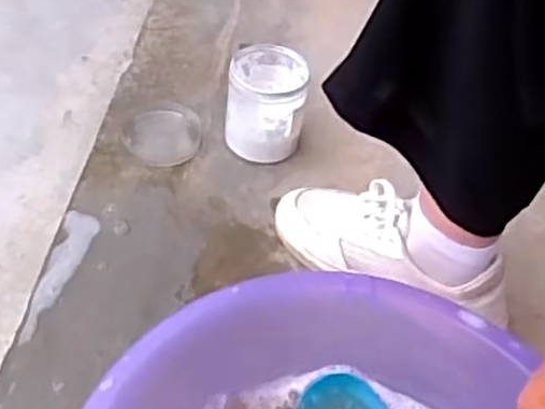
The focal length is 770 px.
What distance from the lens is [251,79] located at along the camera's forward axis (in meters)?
0.816

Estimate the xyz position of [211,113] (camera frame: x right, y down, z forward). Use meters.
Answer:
(-0.069, -0.105, 0.856)

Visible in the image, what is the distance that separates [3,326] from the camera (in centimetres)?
104.1

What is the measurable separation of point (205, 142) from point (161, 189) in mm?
81

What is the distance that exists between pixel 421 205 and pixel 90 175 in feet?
1.126

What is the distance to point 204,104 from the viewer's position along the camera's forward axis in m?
0.864

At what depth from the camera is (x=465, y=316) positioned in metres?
0.547

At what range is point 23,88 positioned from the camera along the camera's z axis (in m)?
1.393

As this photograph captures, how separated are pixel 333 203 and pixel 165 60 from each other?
1.057ft

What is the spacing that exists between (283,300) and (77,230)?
0.266 meters

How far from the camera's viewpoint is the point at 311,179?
2.657ft

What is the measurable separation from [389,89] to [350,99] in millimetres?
28

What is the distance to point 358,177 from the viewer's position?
0.821m

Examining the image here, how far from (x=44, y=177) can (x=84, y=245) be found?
1.836 ft

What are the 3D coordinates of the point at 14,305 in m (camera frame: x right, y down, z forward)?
(-0.351, 0.132, 1.061)

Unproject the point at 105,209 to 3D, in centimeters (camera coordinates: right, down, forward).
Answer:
(-16.3, 0.2, 75.3)

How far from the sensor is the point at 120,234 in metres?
0.733

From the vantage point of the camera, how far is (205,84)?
0.895 m
